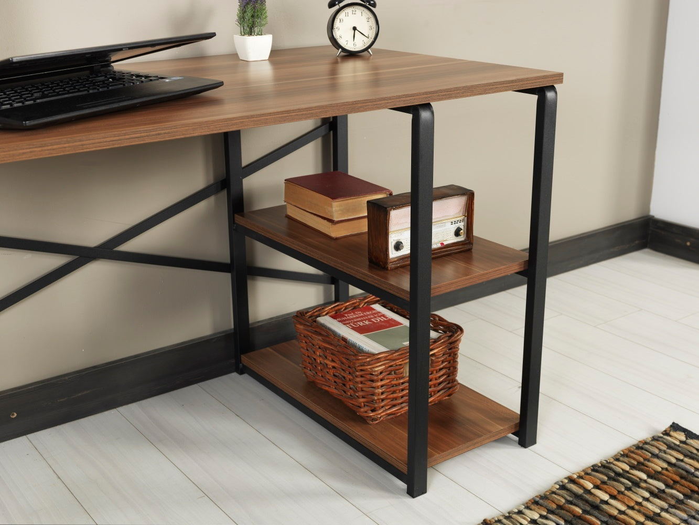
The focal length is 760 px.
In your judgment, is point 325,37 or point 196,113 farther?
point 325,37

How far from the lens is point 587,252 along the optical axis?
304 centimetres

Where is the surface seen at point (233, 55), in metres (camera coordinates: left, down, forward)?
(0.30, -0.54, 2.00)

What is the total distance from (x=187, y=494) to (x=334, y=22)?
1202 mm

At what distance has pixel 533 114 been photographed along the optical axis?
2701mm

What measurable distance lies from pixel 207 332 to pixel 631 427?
1.18 meters

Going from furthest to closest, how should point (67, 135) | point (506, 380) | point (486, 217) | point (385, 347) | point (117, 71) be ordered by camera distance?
point (486, 217) > point (506, 380) > point (385, 347) > point (117, 71) > point (67, 135)

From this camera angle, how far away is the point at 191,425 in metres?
1.97

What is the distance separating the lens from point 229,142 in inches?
79.0

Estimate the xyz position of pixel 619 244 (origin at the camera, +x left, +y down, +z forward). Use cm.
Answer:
(-111, -7, 315)

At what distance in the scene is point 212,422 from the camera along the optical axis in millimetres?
1979

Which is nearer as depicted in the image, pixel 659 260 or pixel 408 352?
pixel 408 352

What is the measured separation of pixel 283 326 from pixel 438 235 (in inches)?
30.7

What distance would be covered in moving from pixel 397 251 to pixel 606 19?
1.67m

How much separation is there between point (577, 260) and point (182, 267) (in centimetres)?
164

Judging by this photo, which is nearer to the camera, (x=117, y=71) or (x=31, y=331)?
(x=117, y=71)

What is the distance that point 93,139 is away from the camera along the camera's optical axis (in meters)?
1.11

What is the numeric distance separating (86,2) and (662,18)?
87.1 inches

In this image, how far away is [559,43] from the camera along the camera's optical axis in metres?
2.69

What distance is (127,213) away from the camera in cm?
196

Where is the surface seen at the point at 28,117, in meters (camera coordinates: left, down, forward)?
(0.47, -0.21, 1.12)

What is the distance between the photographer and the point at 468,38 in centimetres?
245

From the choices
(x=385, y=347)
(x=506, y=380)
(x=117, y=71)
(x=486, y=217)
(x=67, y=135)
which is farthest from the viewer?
(x=486, y=217)
